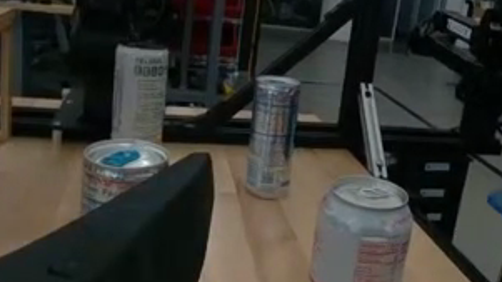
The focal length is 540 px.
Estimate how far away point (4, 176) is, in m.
0.59
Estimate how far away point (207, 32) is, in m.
3.63
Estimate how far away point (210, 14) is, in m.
3.56
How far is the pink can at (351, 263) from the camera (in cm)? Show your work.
True span ≈ 6.2 cm
Opposite edges: (313, 256), (403, 273)
Span in pixels = √((403 - 313)² + (273 - 256)²) = 92 px
Distance = focal length · true span / span in pixels = 540 · 6.2 / 92 = 36.4 cm
